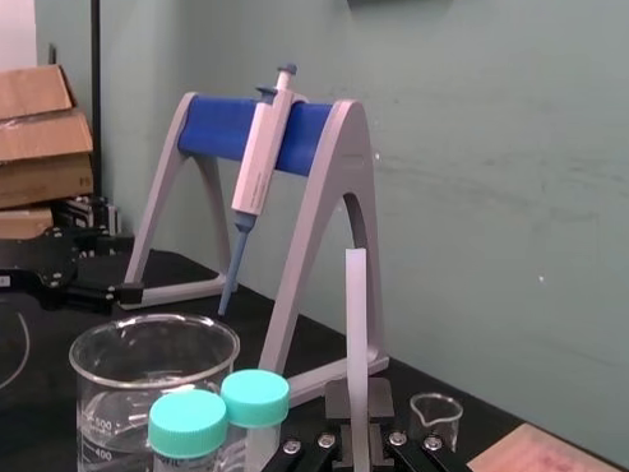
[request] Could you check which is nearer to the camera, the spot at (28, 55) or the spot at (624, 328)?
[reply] The spot at (624, 328).
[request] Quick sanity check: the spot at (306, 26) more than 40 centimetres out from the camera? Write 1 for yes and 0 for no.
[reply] 1
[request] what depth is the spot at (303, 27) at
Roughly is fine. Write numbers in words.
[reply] Ninety-seven centimetres.
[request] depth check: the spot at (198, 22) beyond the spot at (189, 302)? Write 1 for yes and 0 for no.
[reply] 1
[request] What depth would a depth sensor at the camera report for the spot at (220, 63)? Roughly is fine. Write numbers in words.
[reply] One hundred eighteen centimetres.
